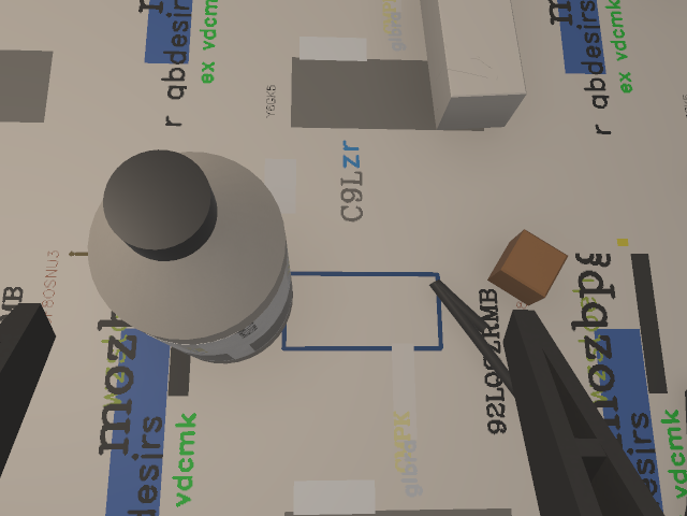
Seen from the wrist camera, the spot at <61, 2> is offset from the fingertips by 15.1 cm left.
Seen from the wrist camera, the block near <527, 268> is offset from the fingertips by 10.3 cm right.
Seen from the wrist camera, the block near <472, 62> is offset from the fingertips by 7.9 cm right.
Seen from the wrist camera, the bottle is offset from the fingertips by 3.4 cm left.
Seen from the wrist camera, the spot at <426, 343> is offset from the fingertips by 5.5 cm right.
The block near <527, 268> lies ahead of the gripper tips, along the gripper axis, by 14.1 cm.
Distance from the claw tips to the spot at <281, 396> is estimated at 19.7 cm.
